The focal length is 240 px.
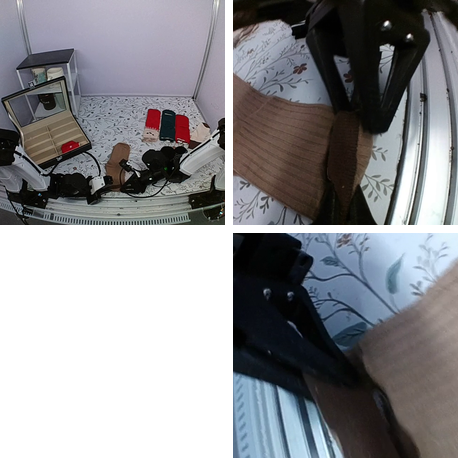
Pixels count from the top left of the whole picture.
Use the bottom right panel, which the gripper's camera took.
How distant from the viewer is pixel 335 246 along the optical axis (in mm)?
197

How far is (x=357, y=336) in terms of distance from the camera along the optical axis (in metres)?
0.144

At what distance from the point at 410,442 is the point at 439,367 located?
0.112 feet

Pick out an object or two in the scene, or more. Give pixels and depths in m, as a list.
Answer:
- white floral tablecloth [370,250]: 0.162 m

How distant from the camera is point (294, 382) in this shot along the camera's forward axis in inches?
4.44

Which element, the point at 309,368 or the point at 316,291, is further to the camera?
the point at 316,291

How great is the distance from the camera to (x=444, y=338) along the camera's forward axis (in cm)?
9.9

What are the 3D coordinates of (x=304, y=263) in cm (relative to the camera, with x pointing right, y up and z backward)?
(-2.7, 5.2, -14.8)

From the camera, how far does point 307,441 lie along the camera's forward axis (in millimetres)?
148

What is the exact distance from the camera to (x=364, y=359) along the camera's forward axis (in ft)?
0.409

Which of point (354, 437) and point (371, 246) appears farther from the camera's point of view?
point (371, 246)

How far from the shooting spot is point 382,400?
112mm

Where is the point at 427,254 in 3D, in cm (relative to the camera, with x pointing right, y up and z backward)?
(4.6, 5.3, -12.6)

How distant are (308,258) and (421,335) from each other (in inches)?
3.46

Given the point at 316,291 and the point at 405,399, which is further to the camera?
the point at 316,291

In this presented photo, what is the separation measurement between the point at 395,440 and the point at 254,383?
0.534 ft

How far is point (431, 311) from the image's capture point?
0.108m

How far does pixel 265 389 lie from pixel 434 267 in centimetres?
16.4
